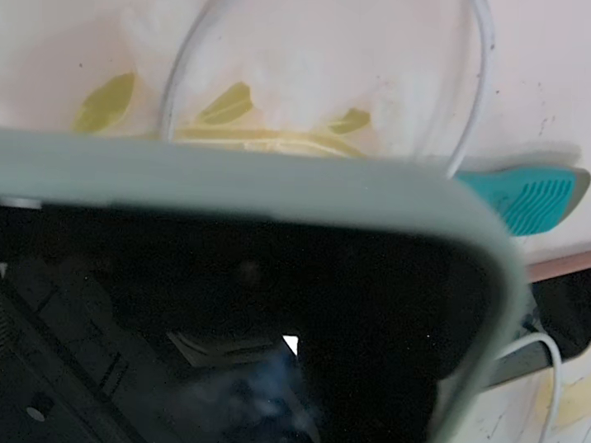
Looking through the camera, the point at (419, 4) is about 0.221m away.
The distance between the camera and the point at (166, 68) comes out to 0.170m.
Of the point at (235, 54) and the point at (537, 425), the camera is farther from the point at (537, 425).
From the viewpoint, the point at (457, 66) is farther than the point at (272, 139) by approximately 0.039m.
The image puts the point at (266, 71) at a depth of 0.194m.
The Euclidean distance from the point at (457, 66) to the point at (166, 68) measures 0.130m.
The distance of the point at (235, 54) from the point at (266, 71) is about 0.014m.
